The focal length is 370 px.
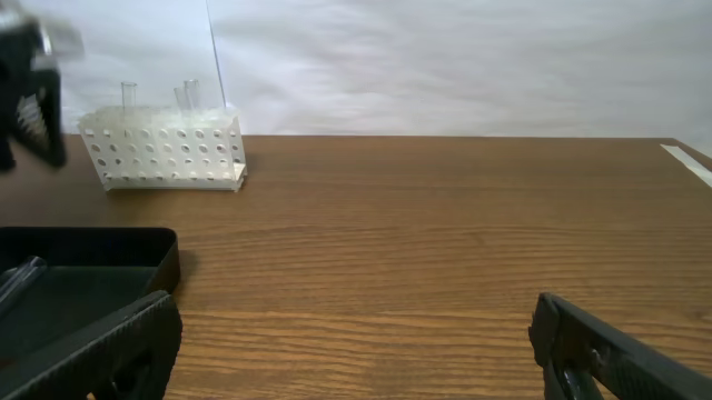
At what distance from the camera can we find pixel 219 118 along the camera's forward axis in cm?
45.0

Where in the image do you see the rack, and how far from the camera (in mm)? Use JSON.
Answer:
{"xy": [168, 156], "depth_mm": 451}

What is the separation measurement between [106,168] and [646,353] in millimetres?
546

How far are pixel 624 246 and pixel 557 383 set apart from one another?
38.5 centimetres

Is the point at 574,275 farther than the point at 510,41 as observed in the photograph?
No

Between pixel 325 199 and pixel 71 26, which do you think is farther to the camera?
pixel 71 26

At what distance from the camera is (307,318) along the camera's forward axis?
0.305 m

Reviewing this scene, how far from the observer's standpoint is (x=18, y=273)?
0.336 metres

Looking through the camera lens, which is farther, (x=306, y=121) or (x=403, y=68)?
(x=306, y=121)

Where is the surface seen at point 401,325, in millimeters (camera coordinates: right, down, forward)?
(39, 100, 300)

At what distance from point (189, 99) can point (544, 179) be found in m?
0.536

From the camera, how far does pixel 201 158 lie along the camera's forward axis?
1.484 feet

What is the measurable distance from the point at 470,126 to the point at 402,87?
0.448ft

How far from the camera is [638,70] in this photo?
56.2 centimetres

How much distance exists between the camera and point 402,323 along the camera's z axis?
30.0cm

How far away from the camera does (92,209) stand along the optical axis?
0.437 m

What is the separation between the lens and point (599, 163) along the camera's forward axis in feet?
1.798

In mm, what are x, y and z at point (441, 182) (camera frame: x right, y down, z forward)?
(118, -28, 497)
